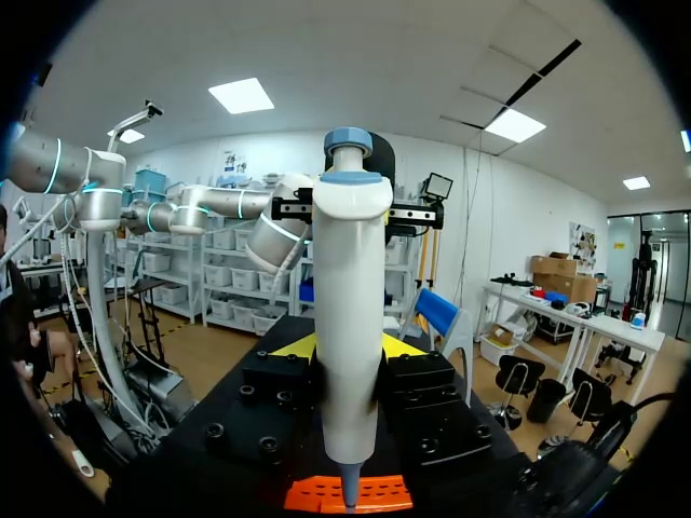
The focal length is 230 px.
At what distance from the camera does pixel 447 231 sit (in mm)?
2714

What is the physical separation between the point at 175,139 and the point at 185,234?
3475 mm

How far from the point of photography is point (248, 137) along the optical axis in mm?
2734

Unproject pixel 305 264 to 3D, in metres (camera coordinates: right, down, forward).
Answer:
(-0.518, 0.144, 2.575)

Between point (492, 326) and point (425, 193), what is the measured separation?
163.7 cm

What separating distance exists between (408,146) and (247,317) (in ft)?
9.394

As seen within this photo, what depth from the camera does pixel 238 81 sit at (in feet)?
5.049

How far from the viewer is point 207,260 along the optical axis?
2.651 m

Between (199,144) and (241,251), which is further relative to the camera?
(199,144)

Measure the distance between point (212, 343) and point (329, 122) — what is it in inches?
114.23

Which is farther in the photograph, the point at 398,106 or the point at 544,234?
the point at 544,234

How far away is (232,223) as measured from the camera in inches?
105.68

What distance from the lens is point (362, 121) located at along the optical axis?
8.062 feet

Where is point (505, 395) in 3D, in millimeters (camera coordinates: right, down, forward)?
(1320, 1217, 1304)

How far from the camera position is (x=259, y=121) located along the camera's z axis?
2.441 metres

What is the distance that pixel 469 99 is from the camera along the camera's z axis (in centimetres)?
163.6

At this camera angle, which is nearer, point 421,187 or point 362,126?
point 421,187
